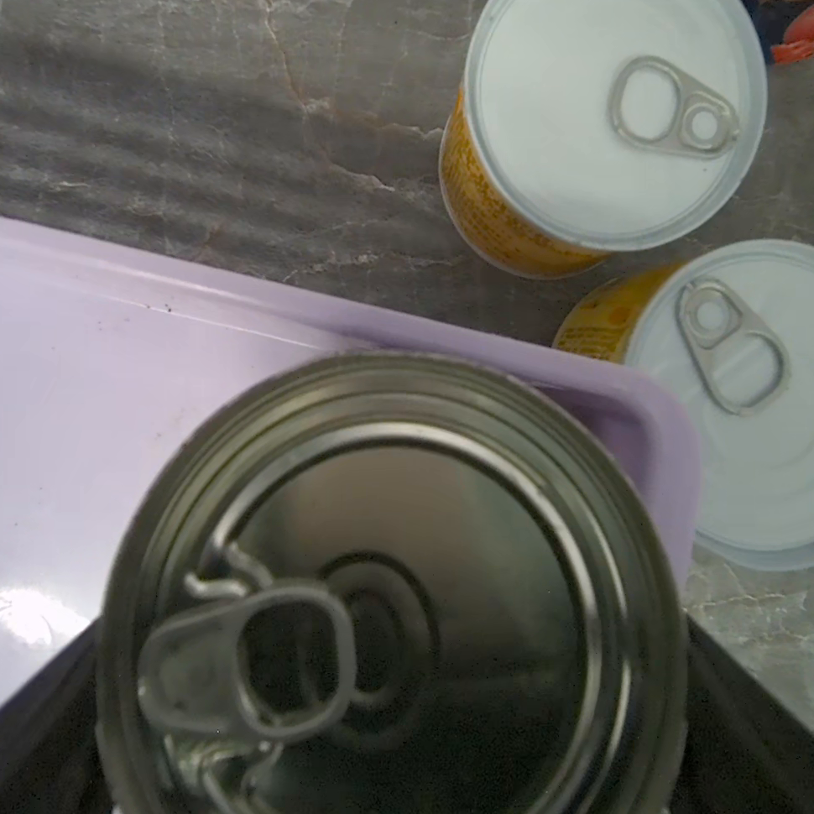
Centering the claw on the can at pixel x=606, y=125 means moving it 0.054 metres right and 0.068 metres up.
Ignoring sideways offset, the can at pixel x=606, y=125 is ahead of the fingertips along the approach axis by 0.083 metres.
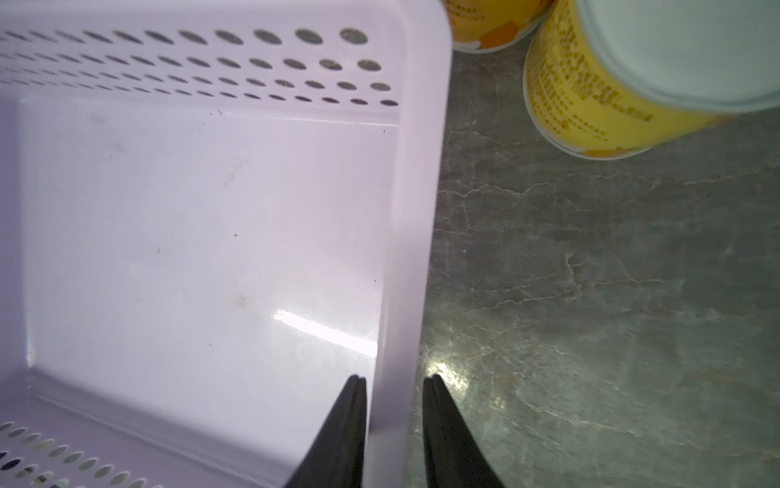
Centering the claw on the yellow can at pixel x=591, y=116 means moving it 0.072 metres right and 0.080 metres up.
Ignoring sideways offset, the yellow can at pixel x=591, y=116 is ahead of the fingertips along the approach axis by 0.045 metres.
